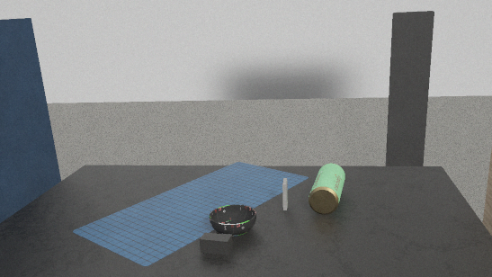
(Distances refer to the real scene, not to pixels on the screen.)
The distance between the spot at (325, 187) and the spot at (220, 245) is 21.8 centimeters.
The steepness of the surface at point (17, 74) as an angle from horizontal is 90 degrees.
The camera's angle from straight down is 74 degrees.
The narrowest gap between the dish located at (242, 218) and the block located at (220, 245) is 2.4 centimeters.
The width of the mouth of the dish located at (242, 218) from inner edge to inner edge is 7.4 centimeters.
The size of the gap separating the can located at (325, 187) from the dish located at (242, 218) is 10.1 centimeters.
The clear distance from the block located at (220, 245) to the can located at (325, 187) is 17.3 centimeters.
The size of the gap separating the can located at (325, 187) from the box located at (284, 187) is 4.0 centimeters.
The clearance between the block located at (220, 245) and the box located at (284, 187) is 15.8 centimeters.
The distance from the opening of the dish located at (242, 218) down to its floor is 2.4 centimeters.
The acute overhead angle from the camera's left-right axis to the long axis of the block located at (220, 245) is 17 degrees.
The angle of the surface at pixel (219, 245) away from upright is 1 degree.
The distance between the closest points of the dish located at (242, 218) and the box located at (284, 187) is 7.0 centimeters.
